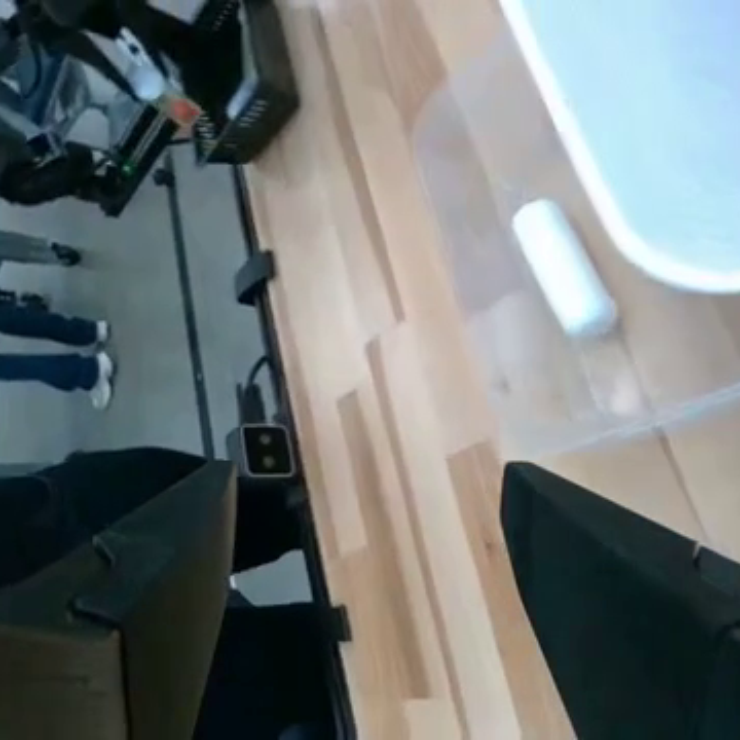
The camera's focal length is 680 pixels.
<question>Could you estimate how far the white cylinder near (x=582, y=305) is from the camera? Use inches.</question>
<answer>12.9in</answer>
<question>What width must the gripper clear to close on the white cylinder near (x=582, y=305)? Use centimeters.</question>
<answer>2.7cm</answer>
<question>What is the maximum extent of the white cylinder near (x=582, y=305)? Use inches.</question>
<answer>3.2in</answer>
